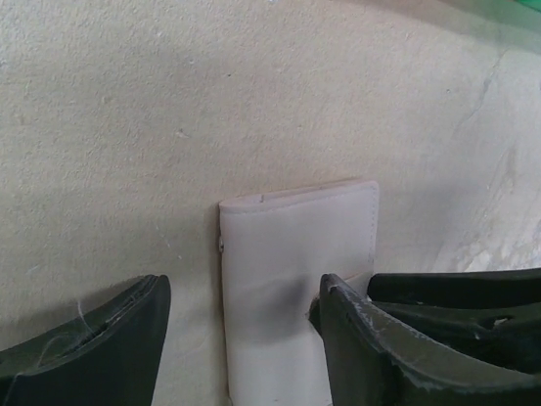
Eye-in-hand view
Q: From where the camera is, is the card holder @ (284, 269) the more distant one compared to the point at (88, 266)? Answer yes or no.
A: Yes
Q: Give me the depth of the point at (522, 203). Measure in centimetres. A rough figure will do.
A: 30 centimetres
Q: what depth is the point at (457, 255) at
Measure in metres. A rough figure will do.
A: 0.27 metres
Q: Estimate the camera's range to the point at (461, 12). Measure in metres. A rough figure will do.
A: 0.22 metres
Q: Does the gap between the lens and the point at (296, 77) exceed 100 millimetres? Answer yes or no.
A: Yes
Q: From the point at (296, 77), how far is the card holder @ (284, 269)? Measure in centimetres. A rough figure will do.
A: 8 centimetres
